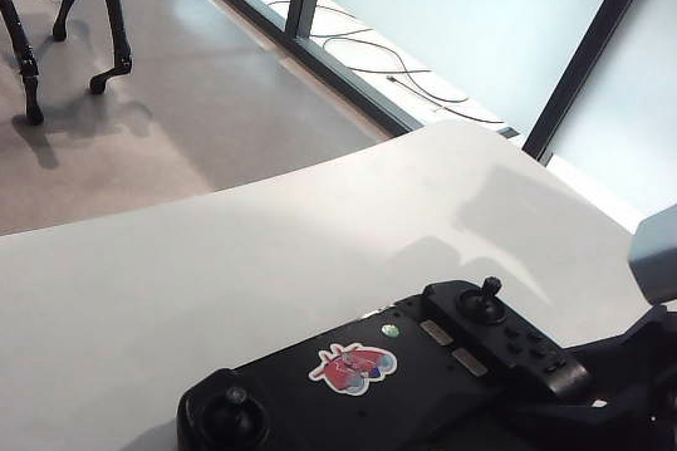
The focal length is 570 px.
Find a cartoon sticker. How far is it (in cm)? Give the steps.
Pixel: (348, 367)
Endpoints: (320, 360), (385, 377)
Size in pixels = sqrt((385 - 320)^2 + (377 - 360)^2) = 67 px
Real size: about 3.6 cm
Depth = focal length * real size / size in pixels = 570 * 3.6 / 67 = 30.6 cm
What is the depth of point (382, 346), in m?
0.322
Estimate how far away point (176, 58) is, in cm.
204.1
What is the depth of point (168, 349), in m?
0.325
